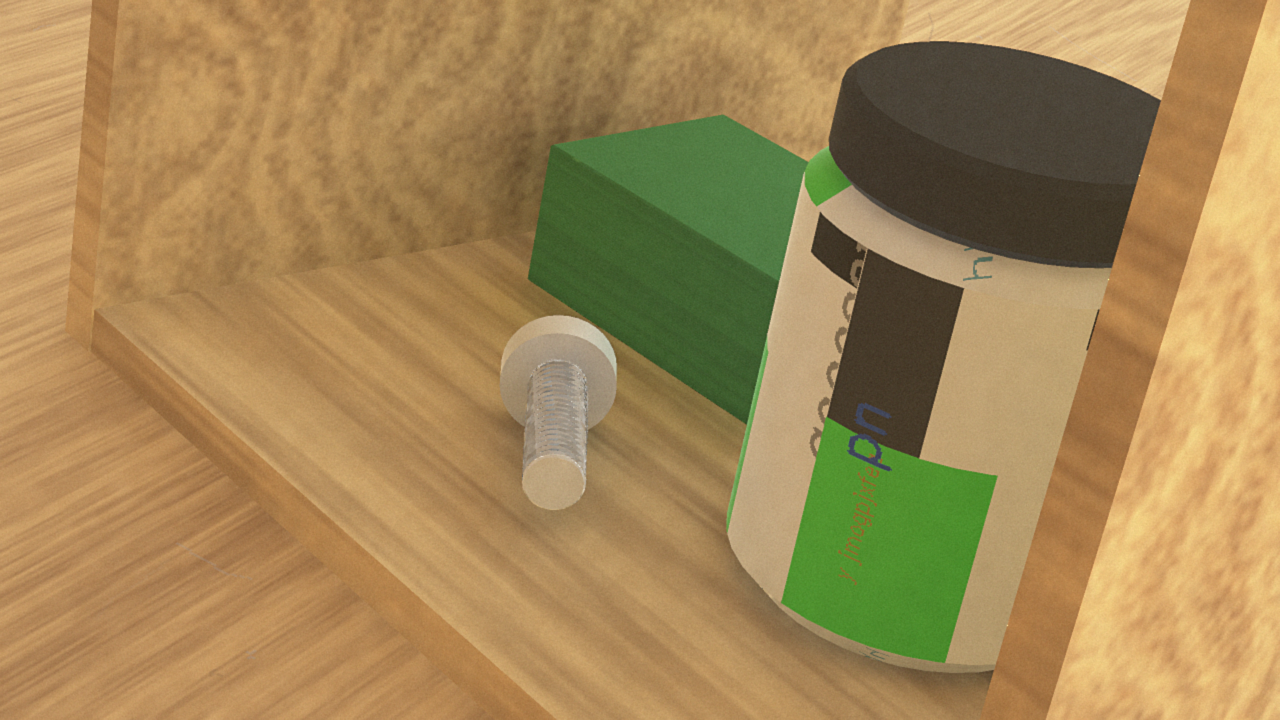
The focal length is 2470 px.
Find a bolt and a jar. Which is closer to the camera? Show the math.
Bolt: pixel (557, 402), depth ≈ 46.4 cm
Jar: pixel (932, 343), depth ≈ 40.3 cm
Compare the depths: 40.3 < 46.4
Answer: jar
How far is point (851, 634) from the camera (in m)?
0.429
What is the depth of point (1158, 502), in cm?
31.3
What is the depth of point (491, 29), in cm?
53.5
